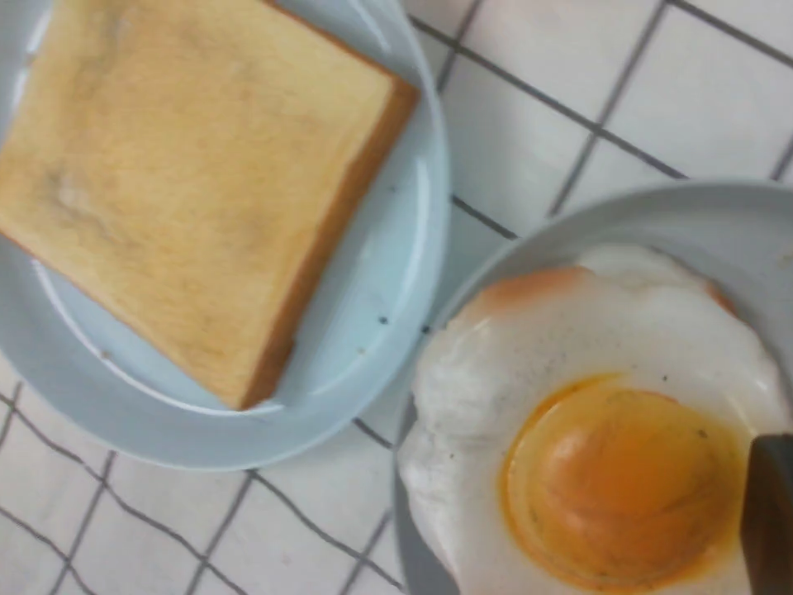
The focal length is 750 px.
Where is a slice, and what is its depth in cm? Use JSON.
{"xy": [207, 125], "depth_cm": 22.6}
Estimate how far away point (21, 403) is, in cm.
28.2
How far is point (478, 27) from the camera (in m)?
0.221
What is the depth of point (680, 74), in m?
0.207
